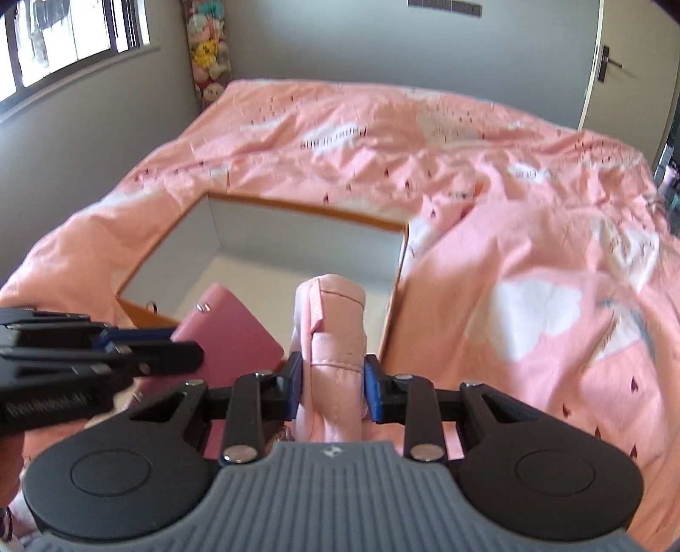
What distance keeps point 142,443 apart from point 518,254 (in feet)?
1.499

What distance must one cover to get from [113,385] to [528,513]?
0.142 meters

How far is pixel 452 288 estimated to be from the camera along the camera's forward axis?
414mm

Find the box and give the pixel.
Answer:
(388, 297)

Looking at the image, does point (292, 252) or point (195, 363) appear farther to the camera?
point (292, 252)

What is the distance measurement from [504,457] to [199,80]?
237.9 centimetres

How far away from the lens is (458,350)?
14.79 inches

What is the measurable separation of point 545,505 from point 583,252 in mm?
551

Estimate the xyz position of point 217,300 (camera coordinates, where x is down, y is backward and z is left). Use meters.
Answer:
(0.009, -0.187, 0.074)

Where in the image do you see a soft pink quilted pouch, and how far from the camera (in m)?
(333, 323), 0.145 m

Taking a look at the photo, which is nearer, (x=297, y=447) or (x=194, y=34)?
(x=297, y=447)

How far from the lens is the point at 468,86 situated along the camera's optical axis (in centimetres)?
155.3

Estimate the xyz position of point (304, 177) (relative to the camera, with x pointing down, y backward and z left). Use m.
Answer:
(-0.215, -0.595, 0.061)

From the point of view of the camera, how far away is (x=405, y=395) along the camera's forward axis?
95 millimetres

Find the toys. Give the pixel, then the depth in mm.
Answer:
[208, 51], 1522 mm

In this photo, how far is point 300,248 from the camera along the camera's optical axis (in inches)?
18.77

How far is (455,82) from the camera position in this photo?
156.0 centimetres

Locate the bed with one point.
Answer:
(467, 178)

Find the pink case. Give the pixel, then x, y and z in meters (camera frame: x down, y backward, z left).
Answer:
[229,335], at (0.030, -0.191, 0.067)

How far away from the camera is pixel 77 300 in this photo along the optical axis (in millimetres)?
337

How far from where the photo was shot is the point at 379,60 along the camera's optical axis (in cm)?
160.2

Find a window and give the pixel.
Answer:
(63,38)

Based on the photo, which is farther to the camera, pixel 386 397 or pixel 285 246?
pixel 285 246
